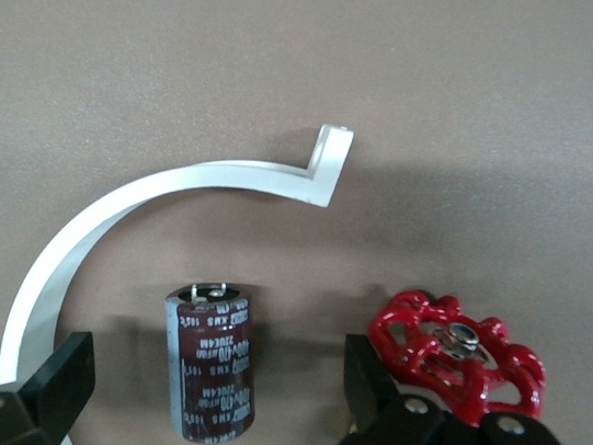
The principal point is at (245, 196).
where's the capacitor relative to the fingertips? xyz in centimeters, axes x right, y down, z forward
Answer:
[-0.1, -2.1, -2.8]
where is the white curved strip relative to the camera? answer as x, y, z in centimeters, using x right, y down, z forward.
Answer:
[-7.6, 4.8, 14.8]
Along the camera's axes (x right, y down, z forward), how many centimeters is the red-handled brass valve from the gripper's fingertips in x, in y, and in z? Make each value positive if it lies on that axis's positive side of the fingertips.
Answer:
[7.1, -1.6, -4.1]
